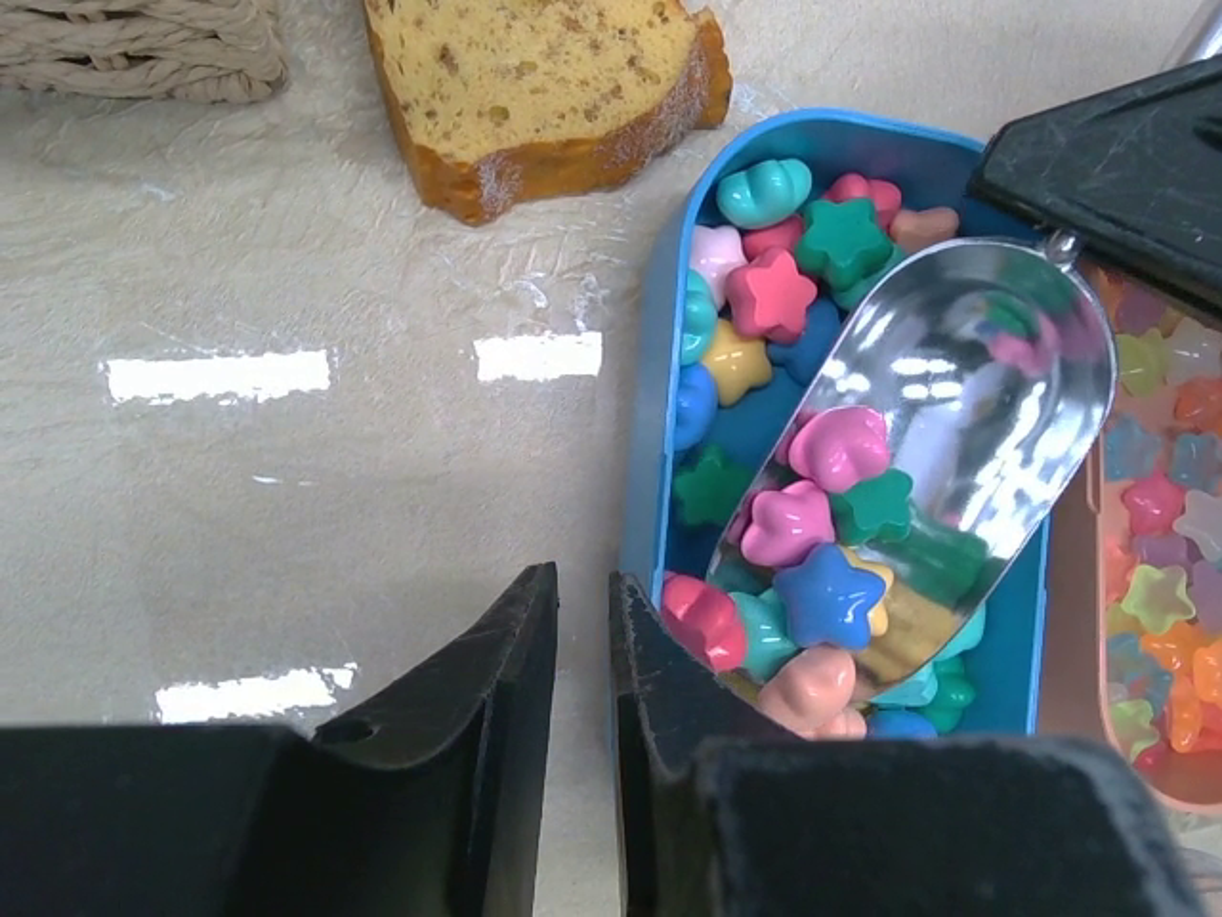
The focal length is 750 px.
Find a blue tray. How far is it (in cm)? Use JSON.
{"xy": [930, 163], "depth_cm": 18.1}
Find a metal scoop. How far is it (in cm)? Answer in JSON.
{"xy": [995, 425], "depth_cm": 16.3}
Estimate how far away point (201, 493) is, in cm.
18.2
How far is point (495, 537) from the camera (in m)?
0.197
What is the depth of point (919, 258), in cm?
15.4
